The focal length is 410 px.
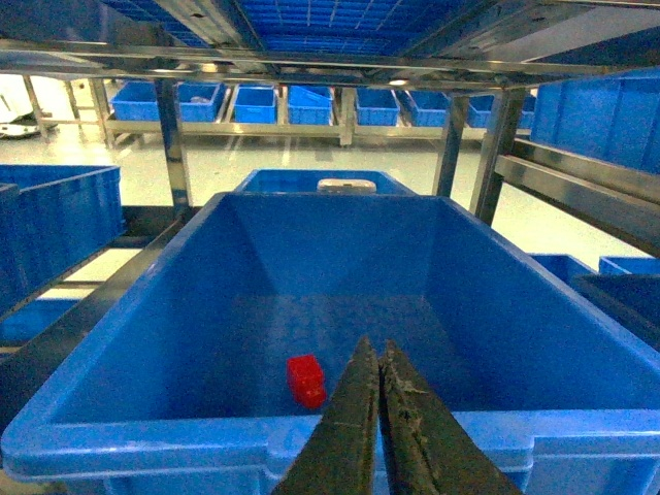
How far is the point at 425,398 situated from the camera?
0.08 metres

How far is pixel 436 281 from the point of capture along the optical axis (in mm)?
636

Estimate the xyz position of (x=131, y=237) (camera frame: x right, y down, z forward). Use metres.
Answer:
(-0.506, -0.044, 1.005)

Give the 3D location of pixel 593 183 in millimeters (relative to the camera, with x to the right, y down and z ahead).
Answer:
(447, -128, 718)

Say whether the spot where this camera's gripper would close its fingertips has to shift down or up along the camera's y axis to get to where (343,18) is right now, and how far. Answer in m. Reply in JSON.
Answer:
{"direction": "up", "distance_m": 0.286}

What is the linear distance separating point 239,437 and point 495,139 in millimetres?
937

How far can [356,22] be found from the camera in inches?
18.51

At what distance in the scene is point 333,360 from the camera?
1.731 ft

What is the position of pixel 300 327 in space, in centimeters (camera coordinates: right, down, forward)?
(-5.4, 10.3, 59.4)

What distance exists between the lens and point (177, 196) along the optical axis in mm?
1002

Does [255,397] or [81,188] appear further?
[81,188]

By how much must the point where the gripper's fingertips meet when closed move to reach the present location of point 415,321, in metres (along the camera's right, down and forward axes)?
(0.106, 0.075, 0.517)

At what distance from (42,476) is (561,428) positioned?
9.25 inches

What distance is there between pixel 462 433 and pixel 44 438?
0.638ft

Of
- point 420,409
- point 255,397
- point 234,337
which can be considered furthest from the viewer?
point 234,337

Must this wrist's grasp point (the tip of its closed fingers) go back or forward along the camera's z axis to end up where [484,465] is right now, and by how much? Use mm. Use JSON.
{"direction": "back", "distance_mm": 38}

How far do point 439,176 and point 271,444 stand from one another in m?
0.93

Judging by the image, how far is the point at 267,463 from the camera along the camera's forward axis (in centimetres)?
17.9

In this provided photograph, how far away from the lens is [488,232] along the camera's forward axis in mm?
483

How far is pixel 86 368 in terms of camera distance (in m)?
0.23

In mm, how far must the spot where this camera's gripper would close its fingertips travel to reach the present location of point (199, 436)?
122

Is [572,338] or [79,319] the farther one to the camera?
[79,319]

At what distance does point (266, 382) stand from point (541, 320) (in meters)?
0.31

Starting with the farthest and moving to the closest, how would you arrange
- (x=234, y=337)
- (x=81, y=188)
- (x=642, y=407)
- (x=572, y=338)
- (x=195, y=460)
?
(x=81, y=188), (x=234, y=337), (x=572, y=338), (x=642, y=407), (x=195, y=460)

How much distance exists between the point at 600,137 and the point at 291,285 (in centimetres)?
69.6

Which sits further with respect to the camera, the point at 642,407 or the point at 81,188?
the point at 81,188

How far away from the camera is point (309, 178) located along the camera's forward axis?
101.9 centimetres
